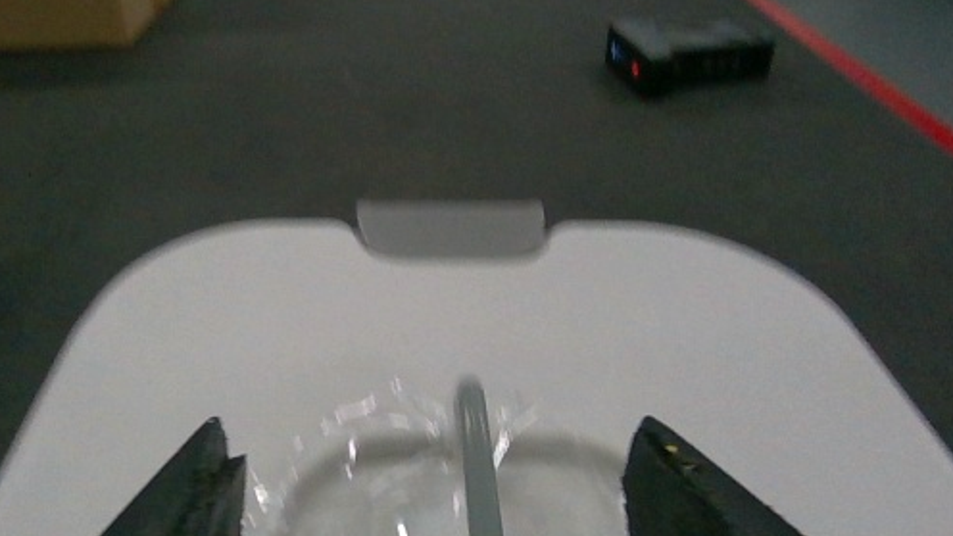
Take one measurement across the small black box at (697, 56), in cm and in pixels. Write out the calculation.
Physical size ≈ 15.4 cm
Edge pixels: (606, 56), (771, 56)
Size in the image = 771 - 606 = 165 px
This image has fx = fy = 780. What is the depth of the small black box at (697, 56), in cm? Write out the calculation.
Distance from the camera = focal length · physical size / size in the image = 780 · 15.4 / 165 = 72.8 cm
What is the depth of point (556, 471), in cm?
21.4
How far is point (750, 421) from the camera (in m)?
0.189
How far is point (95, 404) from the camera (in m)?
0.201
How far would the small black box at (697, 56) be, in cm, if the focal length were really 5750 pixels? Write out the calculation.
Distance from the camera = focal length · physical size / size in the image = 5750 · 15.4 / 165 = 536.7 cm
